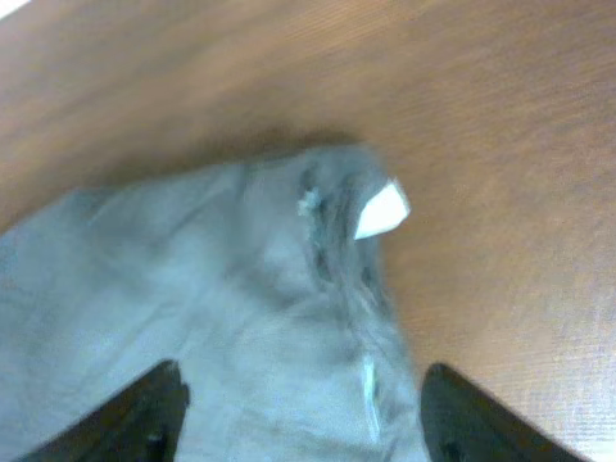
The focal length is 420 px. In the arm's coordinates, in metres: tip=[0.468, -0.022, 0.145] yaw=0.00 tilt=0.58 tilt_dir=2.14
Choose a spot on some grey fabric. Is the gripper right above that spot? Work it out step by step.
Grey fabric: at (204, 268)
Spot straight below the gripper: (392, 303)
Offset right in the image ≈ -0.126 m
Offset up in the image ≈ 0.017 m
Image right, in the arm's axes = (cos(yaw), sin(yaw)) = (cos(0.00), sin(0.00)) = (1.000, 0.000)
Image up, in the arm's axes = (-sin(yaw), cos(yaw)) = (0.000, 1.000)
Move = offset right × image right + offset up × image up = -0.126 × (1.000, 0.000) + 0.017 × (0.000, 1.000) = (-0.126, 0.017) m
Target = tip + move = (0.468, -0.022) + (-0.126, 0.017) = (0.342, -0.005) m
Distance to move = √((-0.126)² + 0.017²) = 0.127 m
Lined up (within 0.02 m)? 0.127 ≥ 0.02, so no
